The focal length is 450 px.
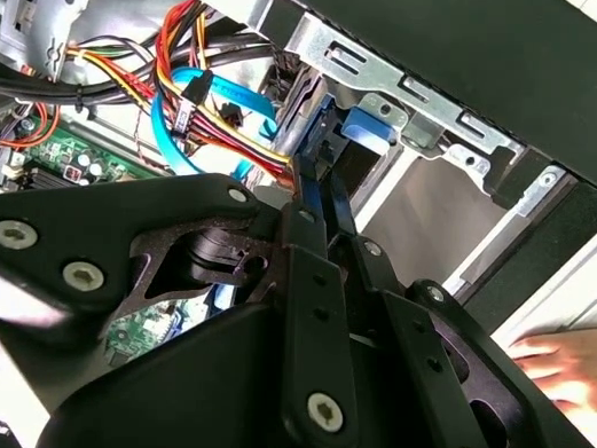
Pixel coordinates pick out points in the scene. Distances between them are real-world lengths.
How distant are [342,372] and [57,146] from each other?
0.298m

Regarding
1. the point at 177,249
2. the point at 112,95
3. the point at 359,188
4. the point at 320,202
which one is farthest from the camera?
the point at 112,95

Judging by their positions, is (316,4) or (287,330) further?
(316,4)

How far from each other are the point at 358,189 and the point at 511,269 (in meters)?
0.061

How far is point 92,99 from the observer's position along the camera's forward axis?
251 millimetres

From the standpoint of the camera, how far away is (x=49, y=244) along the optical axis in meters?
0.070

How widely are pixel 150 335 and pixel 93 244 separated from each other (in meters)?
0.338

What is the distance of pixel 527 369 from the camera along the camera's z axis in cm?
38.8

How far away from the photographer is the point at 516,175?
15.1 centimetres

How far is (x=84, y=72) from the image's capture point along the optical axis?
0.285 meters

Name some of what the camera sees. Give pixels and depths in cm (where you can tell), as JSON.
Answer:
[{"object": "blue cable", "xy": [162, 131]}, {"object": "blue-edged disk", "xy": [320, 174], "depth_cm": 15.6}]

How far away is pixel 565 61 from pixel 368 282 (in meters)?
0.085

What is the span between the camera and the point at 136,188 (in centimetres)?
9.4

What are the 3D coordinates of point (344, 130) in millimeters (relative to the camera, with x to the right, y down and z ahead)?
(15, -31, 152)

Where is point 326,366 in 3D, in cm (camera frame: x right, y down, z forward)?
(0.4, 2.3, 7.3)

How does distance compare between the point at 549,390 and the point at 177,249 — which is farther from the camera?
the point at 549,390

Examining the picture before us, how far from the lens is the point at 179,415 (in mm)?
62

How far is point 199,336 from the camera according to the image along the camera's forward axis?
2.99 inches
